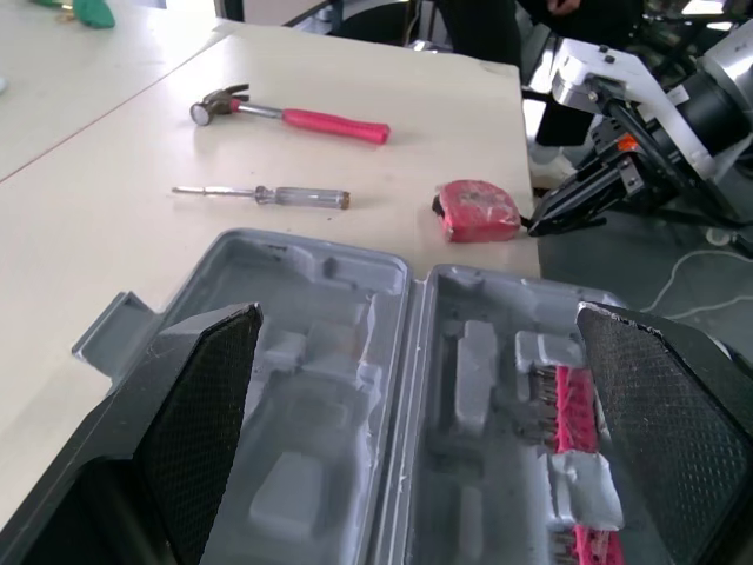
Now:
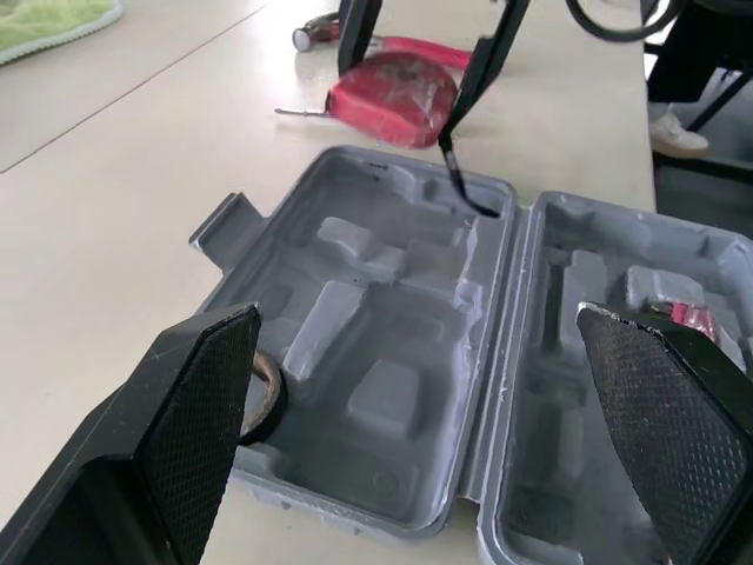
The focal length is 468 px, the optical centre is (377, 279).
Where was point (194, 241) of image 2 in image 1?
[78, 352]
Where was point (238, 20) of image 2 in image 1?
[134, 94]
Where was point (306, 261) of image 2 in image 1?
hidden
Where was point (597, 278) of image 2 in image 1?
[488, 347]
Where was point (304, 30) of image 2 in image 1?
[202, 105]
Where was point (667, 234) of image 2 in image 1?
[548, 298]
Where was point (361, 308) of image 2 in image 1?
[263, 402]
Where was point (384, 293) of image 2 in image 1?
[286, 382]
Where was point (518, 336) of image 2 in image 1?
[415, 418]
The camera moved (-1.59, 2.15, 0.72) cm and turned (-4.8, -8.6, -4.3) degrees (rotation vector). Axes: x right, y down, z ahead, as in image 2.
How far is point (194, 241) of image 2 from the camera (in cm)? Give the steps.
Match in image 1: (78, 352)
Lens distortion: small
Corrected for the turn = (78, 352) rotated by (4.8, 8.6, 4.3) degrees = (168, 290)
Disparity in y = 290 - 241 = 49 px
Pixels from centre = 290 - 279 = 11 px
Depth = (focal length * move down - pixels from centre * move ahead) / disparity = (468 * 2.15 - 11 * 0.72) / 49 = (1006.2 - 7.92) / 49 = 998.28 / 49 = 20.4 cm
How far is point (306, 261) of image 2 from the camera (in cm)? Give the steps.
Match in image 1: hidden, so can't triangulate
Depth ≈ 23.5 cm
